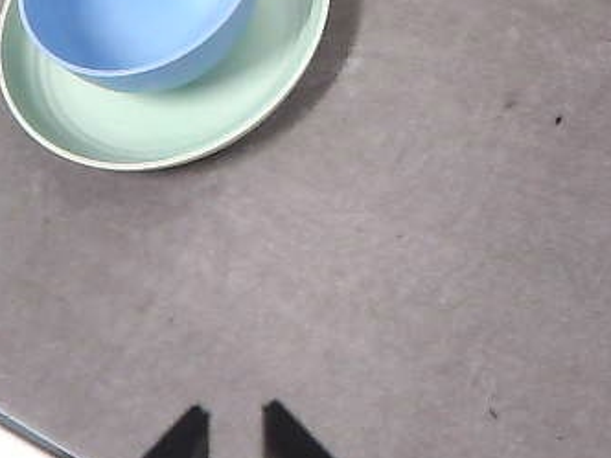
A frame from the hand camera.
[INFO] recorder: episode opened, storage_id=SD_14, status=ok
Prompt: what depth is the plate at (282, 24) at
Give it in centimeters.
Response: 45.8 cm

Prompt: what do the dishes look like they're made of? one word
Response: Plastic

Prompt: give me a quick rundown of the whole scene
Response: A blue bowl sits on a pale green plate at the top left of a grey surface, both partly cut off by the frame. The rest of the surface is mostly empty apart from a few small dark specks. Two dark gripper tips show at the bottom edge.

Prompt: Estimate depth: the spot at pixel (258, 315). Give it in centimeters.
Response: 41.0 cm

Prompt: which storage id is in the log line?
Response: It's SD_14

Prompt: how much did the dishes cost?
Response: Can't tell the price from a photo.

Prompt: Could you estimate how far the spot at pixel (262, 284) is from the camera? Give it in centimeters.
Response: 41.5 cm

